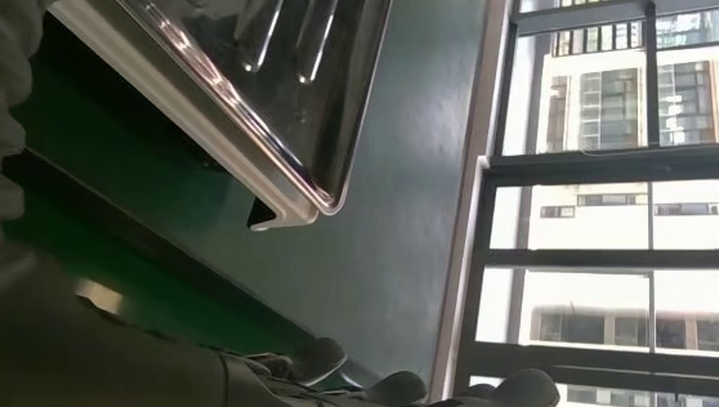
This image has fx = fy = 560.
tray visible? Yep
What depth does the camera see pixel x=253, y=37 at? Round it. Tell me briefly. The camera is 18 cm from pixel x=253, y=37.
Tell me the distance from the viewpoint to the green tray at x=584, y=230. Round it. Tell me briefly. I'd need a view that shows the green tray, and this one doesn't.
